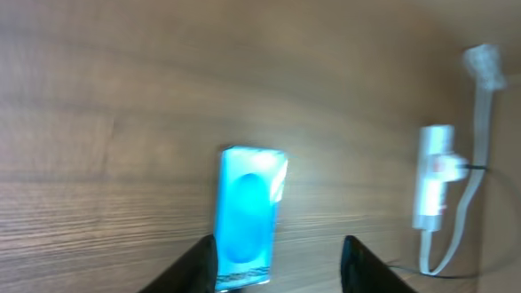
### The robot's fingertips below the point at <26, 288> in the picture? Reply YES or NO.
NO

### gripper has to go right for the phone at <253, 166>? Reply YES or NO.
NO

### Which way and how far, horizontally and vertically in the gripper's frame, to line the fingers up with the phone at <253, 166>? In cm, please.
3.3 cm left, 7.8 cm down

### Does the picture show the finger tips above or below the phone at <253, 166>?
below

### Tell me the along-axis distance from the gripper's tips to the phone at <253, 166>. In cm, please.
19.3 cm

